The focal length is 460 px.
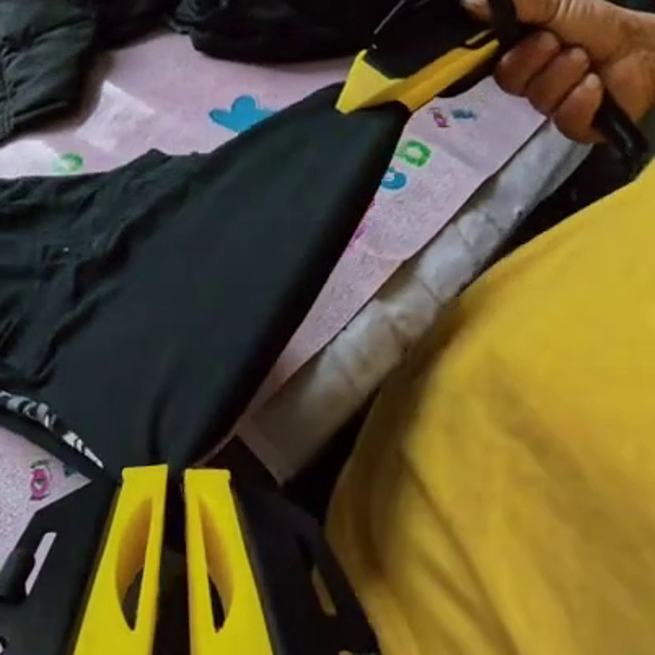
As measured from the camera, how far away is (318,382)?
0.429 meters

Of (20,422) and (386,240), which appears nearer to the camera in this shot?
(20,422)

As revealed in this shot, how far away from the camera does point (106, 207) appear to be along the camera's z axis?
437 millimetres

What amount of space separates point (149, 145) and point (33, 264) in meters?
0.208

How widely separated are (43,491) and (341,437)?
0.285m

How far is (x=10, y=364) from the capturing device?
35.5 cm

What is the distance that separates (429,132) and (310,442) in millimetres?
436

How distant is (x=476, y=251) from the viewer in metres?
0.541

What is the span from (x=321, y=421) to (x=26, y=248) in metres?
0.341

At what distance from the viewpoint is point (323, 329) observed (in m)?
0.451

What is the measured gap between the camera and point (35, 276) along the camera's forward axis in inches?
15.54

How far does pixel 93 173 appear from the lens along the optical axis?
466 mm

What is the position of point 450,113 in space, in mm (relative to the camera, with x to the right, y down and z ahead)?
(187, -302, 640)

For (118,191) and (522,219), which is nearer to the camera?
(118,191)

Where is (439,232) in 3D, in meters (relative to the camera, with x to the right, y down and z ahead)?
(0.128, -0.109, 0.534)

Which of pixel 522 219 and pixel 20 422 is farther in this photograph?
pixel 522 219

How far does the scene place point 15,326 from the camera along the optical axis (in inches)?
14.51

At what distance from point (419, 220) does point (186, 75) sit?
35.3 centimetres

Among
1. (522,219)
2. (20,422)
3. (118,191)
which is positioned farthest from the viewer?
(522,219)

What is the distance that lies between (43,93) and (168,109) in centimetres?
16.4

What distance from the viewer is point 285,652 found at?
0.064m

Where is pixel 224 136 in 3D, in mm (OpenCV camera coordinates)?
(-105, -231, 533)

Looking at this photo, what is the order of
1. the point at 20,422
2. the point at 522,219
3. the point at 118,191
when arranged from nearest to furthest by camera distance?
1. the point at 20,422
2. the point at 118,191
3. the point at 522,219
